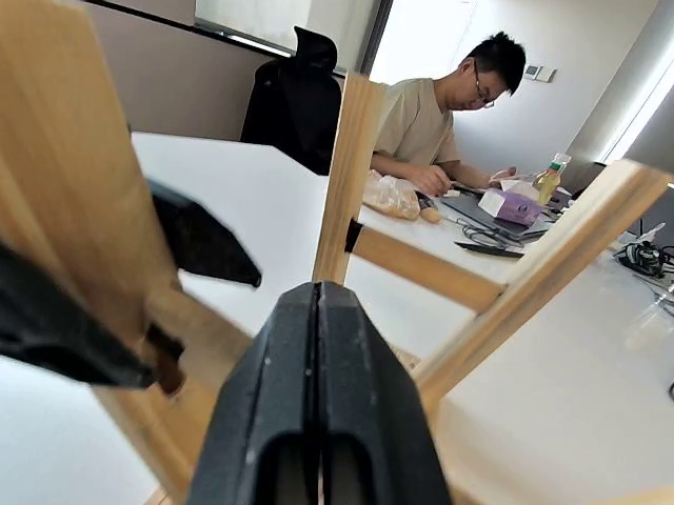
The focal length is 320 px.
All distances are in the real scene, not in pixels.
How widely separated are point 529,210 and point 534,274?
776 mm

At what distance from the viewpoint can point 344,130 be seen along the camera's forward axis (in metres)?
0.128

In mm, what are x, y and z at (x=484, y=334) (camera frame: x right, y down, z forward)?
(81, 33, 167)

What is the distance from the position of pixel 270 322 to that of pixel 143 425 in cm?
9.5

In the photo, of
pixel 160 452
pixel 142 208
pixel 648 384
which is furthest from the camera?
pixel 648 384

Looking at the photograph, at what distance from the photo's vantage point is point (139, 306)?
0.109 metres

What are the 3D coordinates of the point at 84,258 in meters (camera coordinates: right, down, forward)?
(-0.069, -0.004, 0.091)

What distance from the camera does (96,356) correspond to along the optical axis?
3.36 inches

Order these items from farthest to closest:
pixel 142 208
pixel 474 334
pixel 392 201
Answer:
pixel 392 201 > pixel 474 334 > pixel 142 208

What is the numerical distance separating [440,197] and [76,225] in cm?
81.5

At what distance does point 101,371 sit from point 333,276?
0.096m

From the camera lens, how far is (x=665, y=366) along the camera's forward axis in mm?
423

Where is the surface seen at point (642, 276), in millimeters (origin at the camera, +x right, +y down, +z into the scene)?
(742, 12, 752)

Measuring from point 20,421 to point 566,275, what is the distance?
289 millimetres

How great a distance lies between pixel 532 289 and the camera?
5.84 inches

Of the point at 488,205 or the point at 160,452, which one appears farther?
the point at 488,205

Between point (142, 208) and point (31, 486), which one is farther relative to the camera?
point (31, 486)

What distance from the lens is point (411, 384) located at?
0.065 meters

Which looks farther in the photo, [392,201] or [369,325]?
[392,201]

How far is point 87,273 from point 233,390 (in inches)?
2.49

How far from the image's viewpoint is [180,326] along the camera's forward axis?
0.367ft

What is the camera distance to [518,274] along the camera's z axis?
157 mm

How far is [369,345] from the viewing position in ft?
0.219
